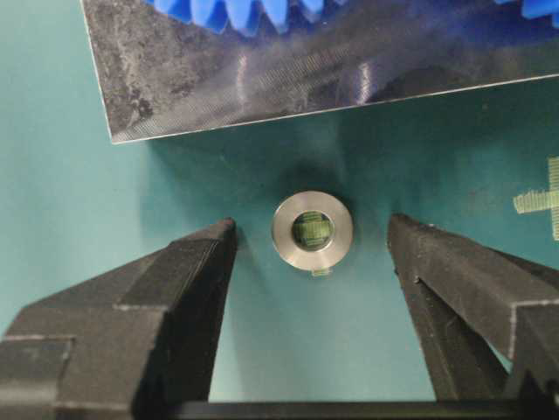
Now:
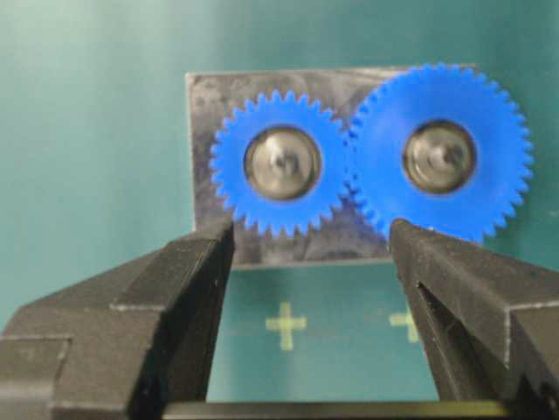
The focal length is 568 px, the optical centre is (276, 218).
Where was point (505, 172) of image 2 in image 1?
out of view
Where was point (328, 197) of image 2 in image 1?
out of view
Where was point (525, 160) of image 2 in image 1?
out of view
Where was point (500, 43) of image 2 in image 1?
out of view
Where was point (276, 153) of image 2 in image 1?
out of view
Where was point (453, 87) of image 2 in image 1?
out of view
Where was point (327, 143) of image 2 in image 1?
out of view
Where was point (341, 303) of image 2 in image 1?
[415, 178]
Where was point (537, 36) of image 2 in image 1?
out of view
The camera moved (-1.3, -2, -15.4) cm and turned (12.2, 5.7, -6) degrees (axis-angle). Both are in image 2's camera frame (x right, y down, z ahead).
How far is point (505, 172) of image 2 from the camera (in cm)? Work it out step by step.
Same point in image 1: out of view, so can't triangulate
Estimated depth: about 25.7 cm
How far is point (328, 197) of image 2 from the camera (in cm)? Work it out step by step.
Same point in image 1: out of view, so can't triangulate
Estimated depth: about 25.4 cm
